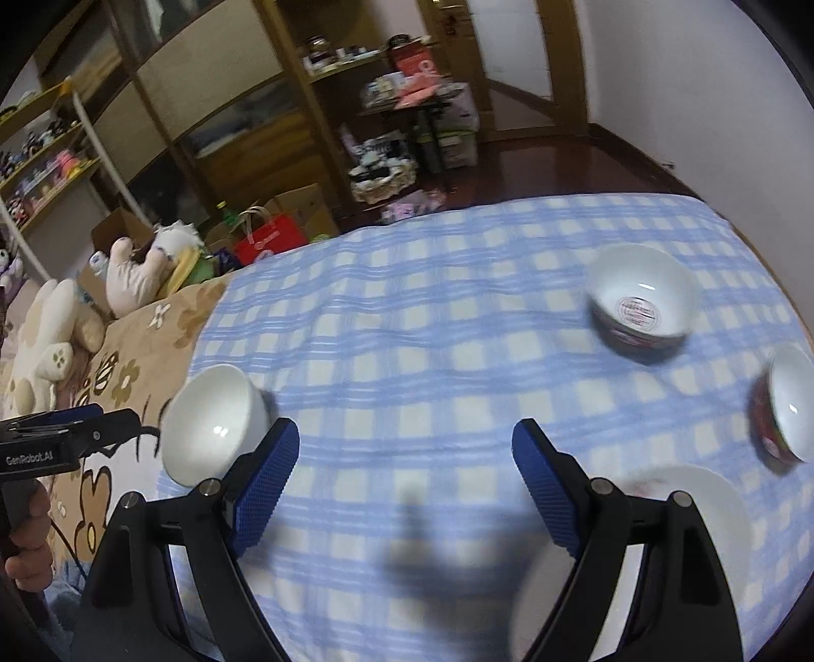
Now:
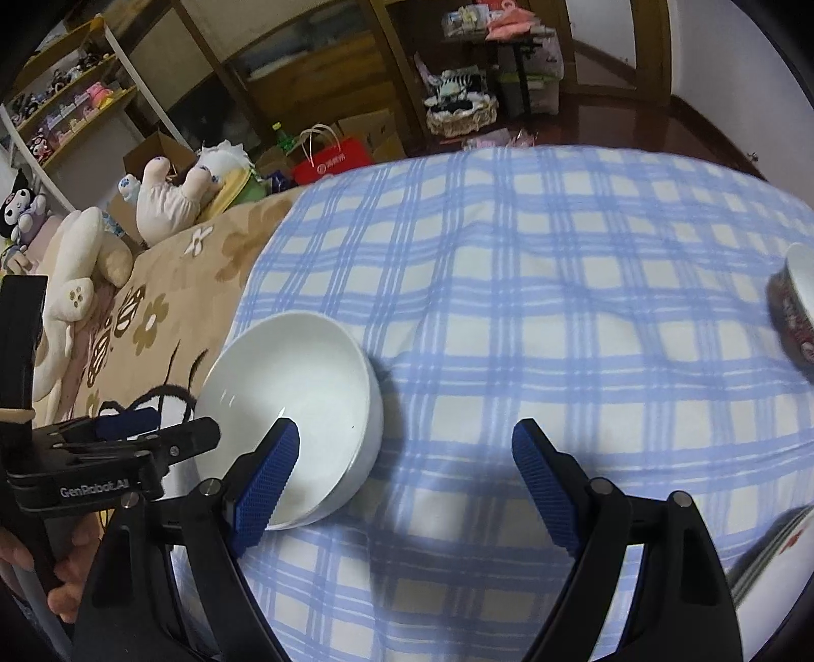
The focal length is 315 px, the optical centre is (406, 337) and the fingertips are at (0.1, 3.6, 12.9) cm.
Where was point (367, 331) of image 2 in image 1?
[266, 377]
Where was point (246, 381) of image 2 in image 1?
[193, 413]
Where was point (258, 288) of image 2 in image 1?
[203, 353]
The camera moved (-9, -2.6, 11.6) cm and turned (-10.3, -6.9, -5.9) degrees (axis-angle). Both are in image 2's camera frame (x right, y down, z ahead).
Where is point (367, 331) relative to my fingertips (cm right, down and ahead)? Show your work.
Match in image 1: (266, 377)
Lens distortion: too large to triangulate
Depth ≈ 23.4 cm
Right of the camera = (x - centre x) * depth / focal length = (367 - 406) * 23.4 / 315 = -2.9 cm
Down from the camera = (y - centre y) * depth / focal length = (331 - 337) * 23.4 / 315 = -0.4 cm
Offset = (right, down, depth) - fingertips = (-2.9, -0.4, 23.4) - (0.1, 3.6, 12.9) = (-3.0, -4.0, 10.5) cm
Between the fingers? no
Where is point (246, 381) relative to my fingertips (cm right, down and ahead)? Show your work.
Match in image 1: (193, 413)
Lens distortion: too large to triangulate
Depth ≈ 20.7 cm
Right of the camera ≈ -11.7 cm
Down from the camera ≈ 3.2 cm
Offset = (right, down, depth) - fingertips = (-11.7, 3.2, 20.7) - (0.1, 3.6, 12.9) = (-11.8, -0.4, 7.8) cm
Between the fingers? no
